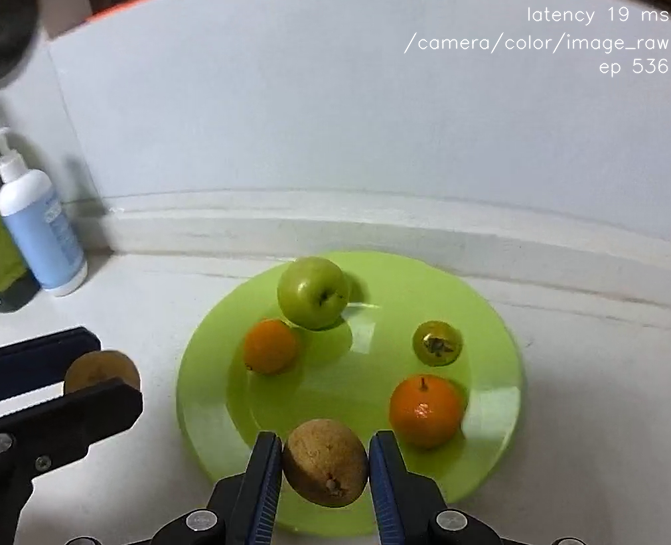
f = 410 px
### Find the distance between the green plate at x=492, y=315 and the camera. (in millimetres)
about 273 mm

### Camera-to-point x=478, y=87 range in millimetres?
about 256 mm

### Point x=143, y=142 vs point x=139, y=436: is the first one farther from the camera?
yes

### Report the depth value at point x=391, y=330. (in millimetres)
about 289 mm

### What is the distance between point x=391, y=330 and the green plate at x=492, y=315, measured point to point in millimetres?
about 74 mm

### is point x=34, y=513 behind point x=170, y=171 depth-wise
no

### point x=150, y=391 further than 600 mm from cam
no

